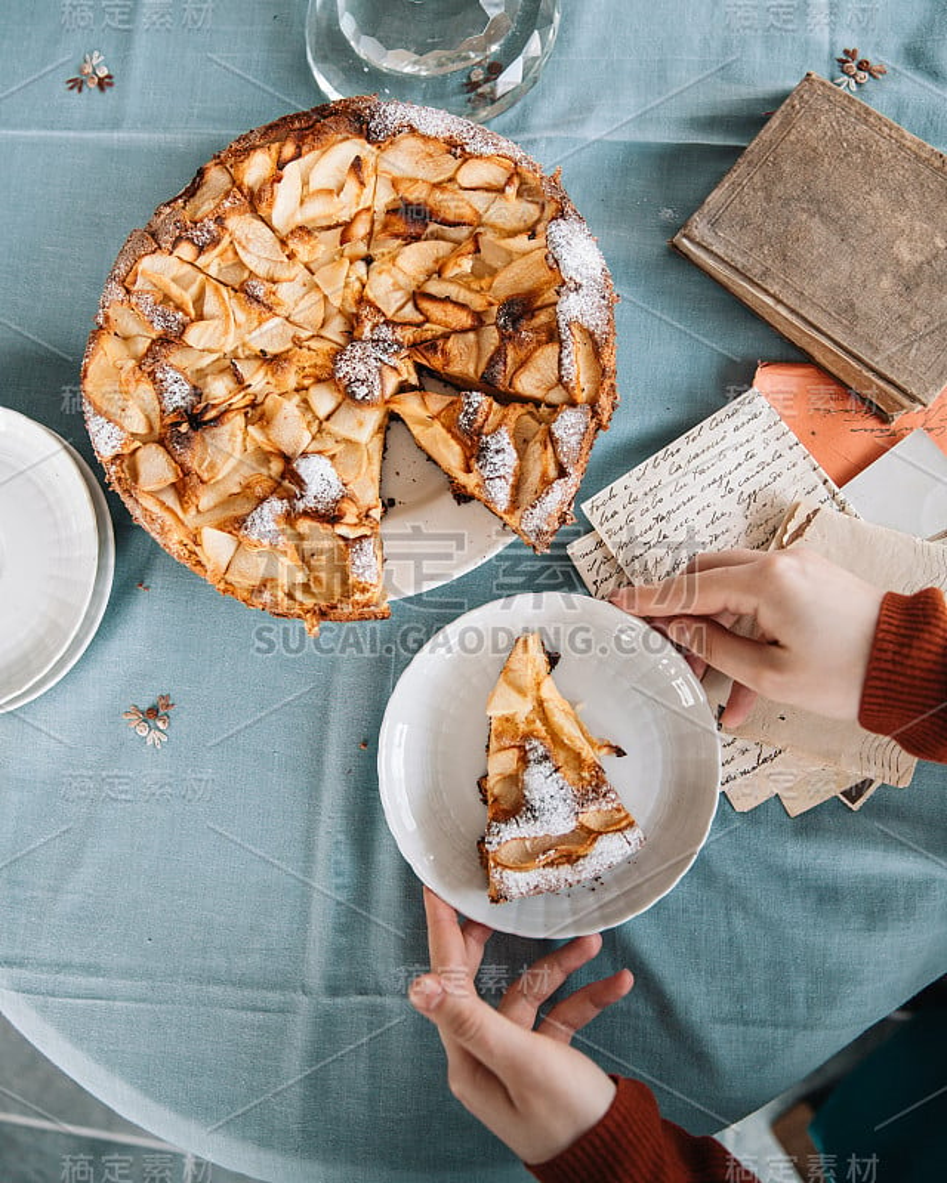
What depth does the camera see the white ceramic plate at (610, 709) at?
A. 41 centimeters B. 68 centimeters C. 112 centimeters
B
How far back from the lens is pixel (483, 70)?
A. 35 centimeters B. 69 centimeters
B
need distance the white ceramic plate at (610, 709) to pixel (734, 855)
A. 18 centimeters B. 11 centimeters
B
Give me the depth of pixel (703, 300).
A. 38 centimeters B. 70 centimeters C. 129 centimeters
B
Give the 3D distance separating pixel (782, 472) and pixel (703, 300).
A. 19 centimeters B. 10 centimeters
B
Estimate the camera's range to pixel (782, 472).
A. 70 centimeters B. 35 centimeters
A
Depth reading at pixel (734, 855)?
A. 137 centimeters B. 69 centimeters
B
